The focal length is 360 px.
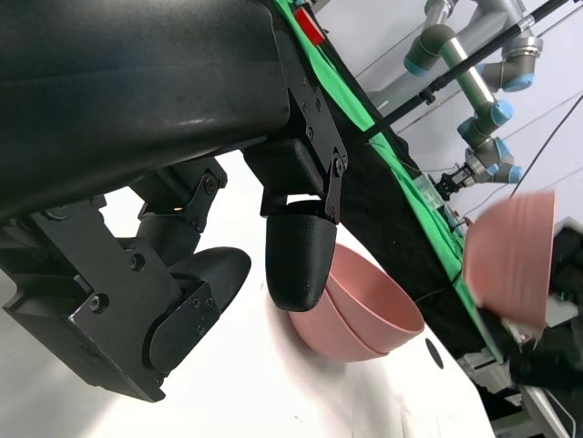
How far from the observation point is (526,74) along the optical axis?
163.7cm

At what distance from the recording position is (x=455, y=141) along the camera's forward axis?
6.812ft

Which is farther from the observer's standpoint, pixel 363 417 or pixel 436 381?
pixel 436 381

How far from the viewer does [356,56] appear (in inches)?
79.80

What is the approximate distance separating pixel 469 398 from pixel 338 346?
553 mm

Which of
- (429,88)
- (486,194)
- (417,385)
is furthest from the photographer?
(486,194)

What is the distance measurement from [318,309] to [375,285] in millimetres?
124

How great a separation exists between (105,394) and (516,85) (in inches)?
78.95

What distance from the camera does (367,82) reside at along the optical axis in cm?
206.2

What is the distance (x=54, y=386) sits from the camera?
144 mm

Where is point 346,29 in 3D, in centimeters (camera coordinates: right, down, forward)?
(27.8, -104.8, 199.1)

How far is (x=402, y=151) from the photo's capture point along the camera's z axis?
135.9cm

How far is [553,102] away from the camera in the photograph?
203.9 cm

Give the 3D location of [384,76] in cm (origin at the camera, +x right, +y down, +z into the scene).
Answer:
(50.0, -80.6, 203.6)

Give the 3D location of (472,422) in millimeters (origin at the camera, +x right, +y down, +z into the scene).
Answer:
(298, 345, 607)

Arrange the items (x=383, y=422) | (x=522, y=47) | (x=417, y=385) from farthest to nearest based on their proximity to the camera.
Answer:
(x=522, y=47) → (x=417, y=385) → (x=383, y=422)

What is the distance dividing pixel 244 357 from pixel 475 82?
4.443 feet

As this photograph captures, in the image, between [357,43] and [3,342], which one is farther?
[357,43]

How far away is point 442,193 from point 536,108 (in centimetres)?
114.2

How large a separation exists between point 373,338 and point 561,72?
237.9cm

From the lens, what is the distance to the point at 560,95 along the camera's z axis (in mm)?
2019

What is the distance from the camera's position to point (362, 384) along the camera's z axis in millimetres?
363
